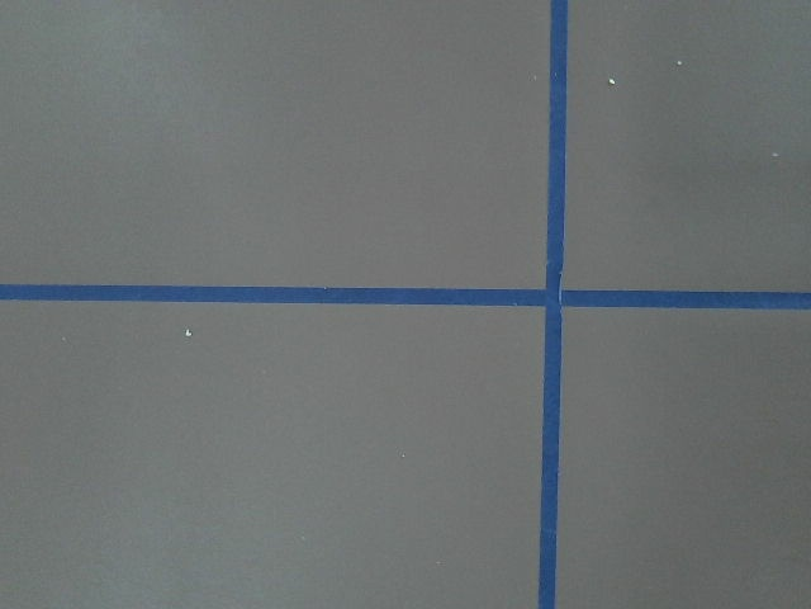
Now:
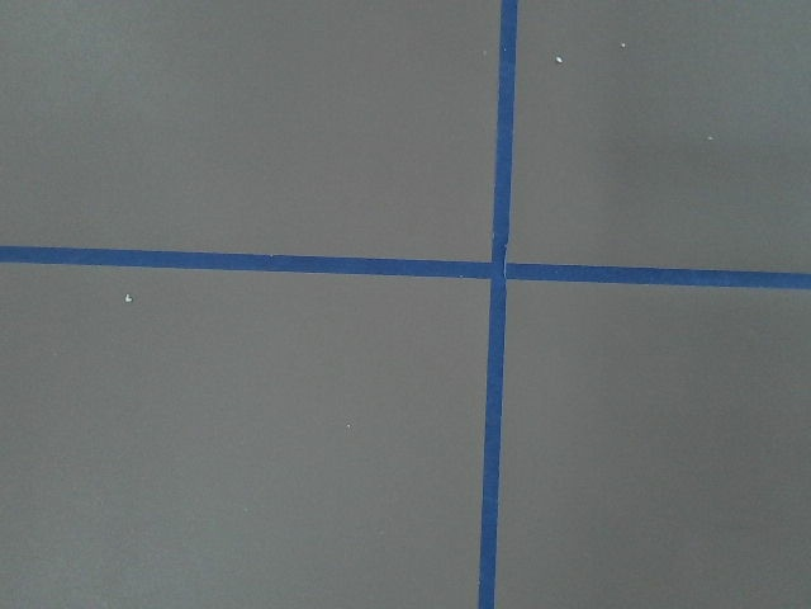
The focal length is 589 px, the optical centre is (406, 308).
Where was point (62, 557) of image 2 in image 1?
[130, 583]
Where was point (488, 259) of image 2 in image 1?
[542, 286]
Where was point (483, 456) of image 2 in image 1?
[541, 486]
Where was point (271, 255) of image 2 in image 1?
[325, 287]
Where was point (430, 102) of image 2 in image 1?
[480, 129]
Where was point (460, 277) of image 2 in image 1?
[514, 305]
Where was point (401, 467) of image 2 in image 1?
[457, 498]
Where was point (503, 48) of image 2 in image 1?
[554, 72]
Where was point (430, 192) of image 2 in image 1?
[481, 220]
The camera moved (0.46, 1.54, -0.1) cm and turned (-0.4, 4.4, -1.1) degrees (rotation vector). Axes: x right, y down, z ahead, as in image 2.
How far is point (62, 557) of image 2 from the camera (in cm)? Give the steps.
In image 1: (130, 583)
Lens distortion: small
Without the rotation = (130, 583) rotated by (0.4, -4.4, 1.1) degrees = (68, 583)
Shift in y = 583 - 557 = 26 px
Pixels from centre = 583 - 308 = 275 px
Depth = (focal length × move down - pixels from centre × move ahead) / shift = (589 × 1.54 - 275 × (-0.1)) / 26 = (907.06 - (-27.5)) / 26 = 934.56 / 26 = 35.9 cm
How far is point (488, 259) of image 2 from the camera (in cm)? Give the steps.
In image 1: (542, 286)
Lens distortion: small
Without the rotation = (542, 286) rotated by (0.4, -4.4, 1.1) degrees = (496, 284)
Shift in y = 284 - 259 = 25 px
Pixels from centre = 284 - 308 = -24 px
Depth = (focal length × move down - pixels from centre × move ahead) / shift = (589 × 1.54 - (-24) × (-0.1)) / 25 = (907.06 - 2.4) / 25 = 904.66 / 25 = 36.2 cm
